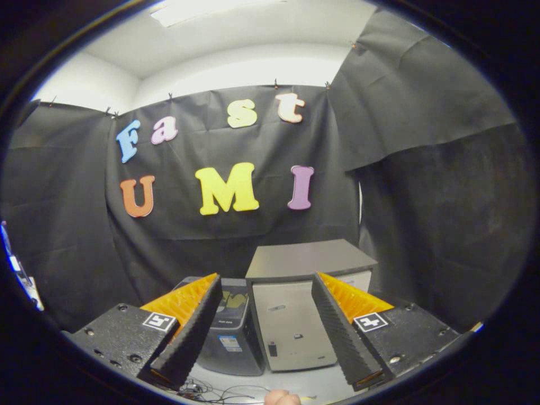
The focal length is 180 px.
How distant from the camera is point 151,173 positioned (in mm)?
942

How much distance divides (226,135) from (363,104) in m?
0.75

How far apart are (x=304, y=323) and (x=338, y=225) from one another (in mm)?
704

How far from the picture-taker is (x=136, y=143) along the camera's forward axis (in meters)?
0.93

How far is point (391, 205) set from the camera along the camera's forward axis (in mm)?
735

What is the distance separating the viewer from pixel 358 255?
47.9cm

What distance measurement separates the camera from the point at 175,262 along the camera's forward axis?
95.2 cm

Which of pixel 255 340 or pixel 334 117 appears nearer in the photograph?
pixel 255 340

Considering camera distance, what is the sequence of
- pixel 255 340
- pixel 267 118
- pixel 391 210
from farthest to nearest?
pixel 267 118 > pixel 391 210 > pixel 255 340

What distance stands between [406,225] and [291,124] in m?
0.84

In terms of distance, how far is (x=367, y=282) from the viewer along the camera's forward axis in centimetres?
38.8

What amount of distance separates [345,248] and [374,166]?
1.756ft

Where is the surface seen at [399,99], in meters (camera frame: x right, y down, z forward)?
(0.489, -0.456, 0.460)

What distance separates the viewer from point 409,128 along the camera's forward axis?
475mm

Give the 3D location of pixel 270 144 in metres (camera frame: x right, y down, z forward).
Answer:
(0.004, -0.358, 0.954)

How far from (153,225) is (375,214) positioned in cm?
127.0

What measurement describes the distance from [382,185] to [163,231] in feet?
4.01

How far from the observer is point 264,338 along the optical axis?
38.7 centimetres

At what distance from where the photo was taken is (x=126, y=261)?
921 mm

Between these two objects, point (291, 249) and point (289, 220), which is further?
point (289, 220)

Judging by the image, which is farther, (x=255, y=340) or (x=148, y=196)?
(x=148, y=196)

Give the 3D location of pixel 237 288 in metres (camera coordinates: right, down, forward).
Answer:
(-0.141, 0.418, 0.700)

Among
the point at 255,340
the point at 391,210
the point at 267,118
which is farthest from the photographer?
the point at 267,118
